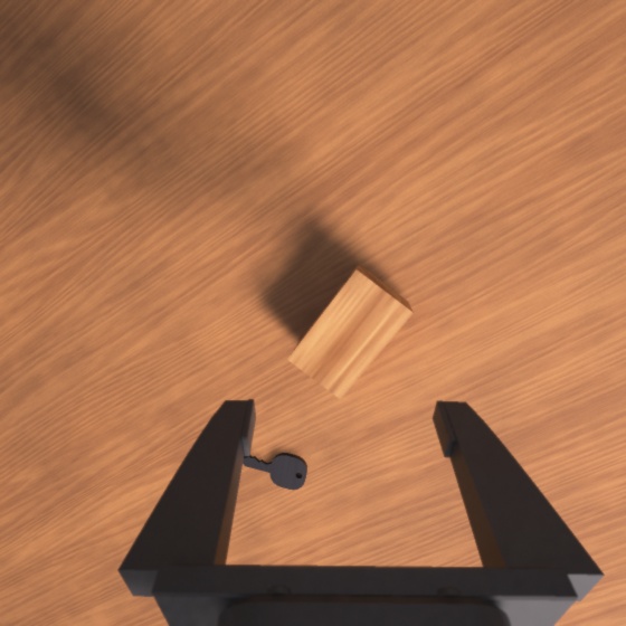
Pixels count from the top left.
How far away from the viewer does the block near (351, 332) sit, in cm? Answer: 18.2 cm.
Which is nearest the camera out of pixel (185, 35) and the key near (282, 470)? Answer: Pixel (185, 35).
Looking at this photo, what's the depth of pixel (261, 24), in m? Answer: 0.186 m.
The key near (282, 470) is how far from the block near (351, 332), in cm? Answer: 10.3 cm.
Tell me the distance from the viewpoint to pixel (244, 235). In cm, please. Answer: 20.8 cm.
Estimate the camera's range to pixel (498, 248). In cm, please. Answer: 19.0 cm.
